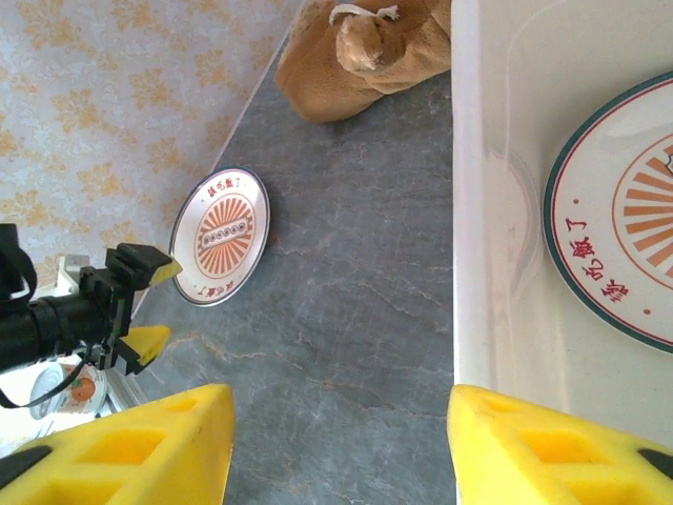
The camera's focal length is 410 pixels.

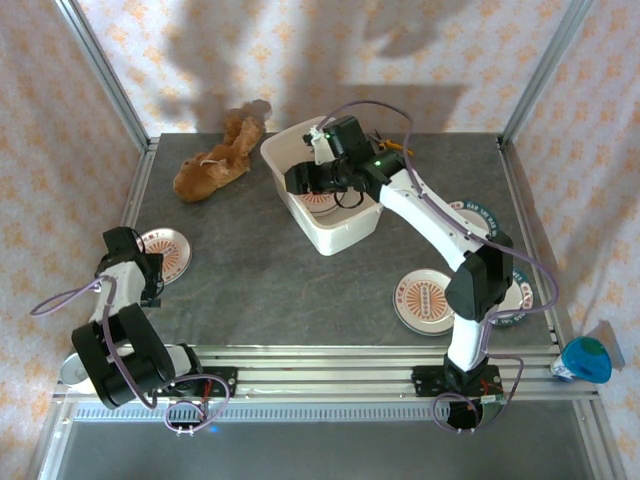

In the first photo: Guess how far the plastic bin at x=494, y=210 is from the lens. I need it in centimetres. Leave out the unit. 17.7
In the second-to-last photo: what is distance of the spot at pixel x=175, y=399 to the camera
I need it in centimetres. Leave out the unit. 8.1
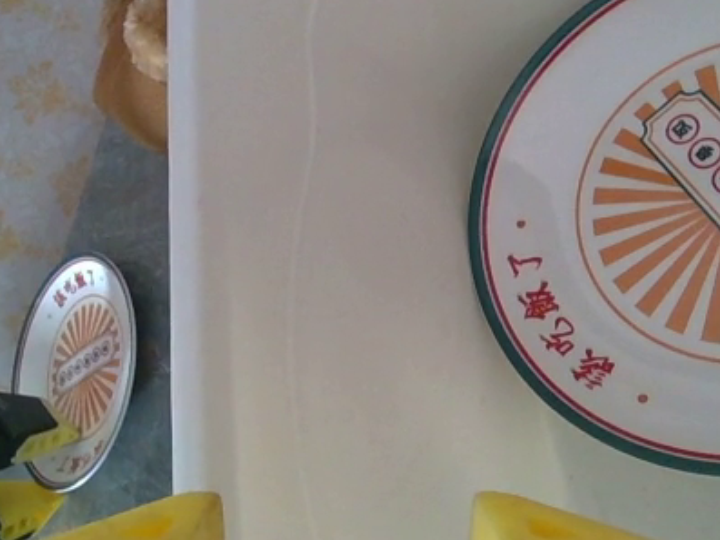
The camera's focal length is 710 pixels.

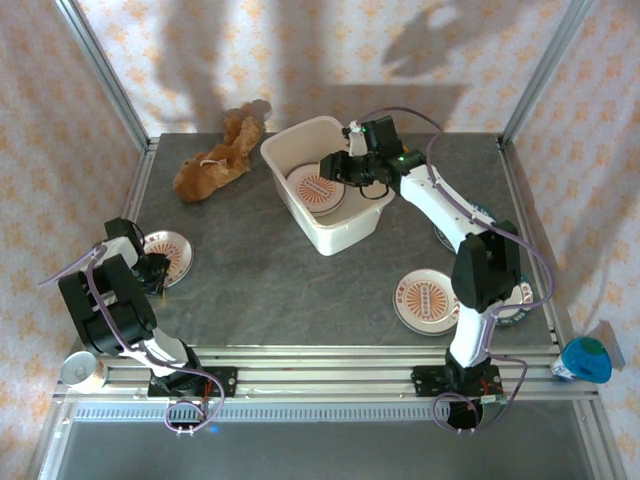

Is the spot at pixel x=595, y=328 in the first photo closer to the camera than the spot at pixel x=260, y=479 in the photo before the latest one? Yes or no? no
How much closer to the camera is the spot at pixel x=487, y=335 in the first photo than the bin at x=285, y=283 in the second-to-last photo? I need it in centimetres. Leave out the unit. 5.0
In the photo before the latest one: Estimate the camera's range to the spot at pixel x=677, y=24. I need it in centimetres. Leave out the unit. 24.9
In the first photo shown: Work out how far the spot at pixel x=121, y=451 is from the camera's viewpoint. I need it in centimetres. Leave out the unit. 7.2
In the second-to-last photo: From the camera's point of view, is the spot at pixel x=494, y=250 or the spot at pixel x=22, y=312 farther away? spot at pixel x=22, y=312
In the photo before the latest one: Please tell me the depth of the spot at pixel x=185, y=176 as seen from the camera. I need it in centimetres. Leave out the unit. 19.4
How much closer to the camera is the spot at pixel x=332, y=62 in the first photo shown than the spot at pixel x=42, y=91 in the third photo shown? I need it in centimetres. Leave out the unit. 25.8
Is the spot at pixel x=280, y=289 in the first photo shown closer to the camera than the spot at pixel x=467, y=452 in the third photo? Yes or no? no
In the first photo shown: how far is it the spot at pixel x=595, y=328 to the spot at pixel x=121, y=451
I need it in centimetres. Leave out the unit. 29.9
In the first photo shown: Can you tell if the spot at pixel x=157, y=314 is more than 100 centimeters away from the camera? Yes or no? no
